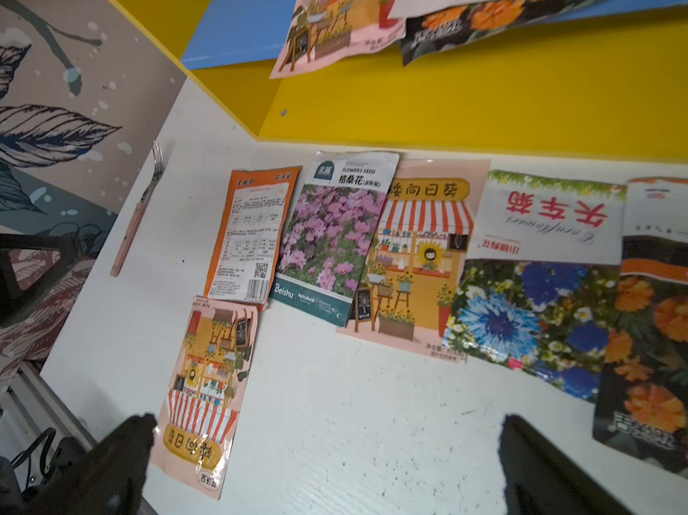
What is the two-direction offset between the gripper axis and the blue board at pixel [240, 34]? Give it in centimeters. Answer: It's 8.0 cm left and 9.4 cm up in the gripper's frame.
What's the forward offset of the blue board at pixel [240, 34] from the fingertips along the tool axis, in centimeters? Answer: Something like 31.9 cm.
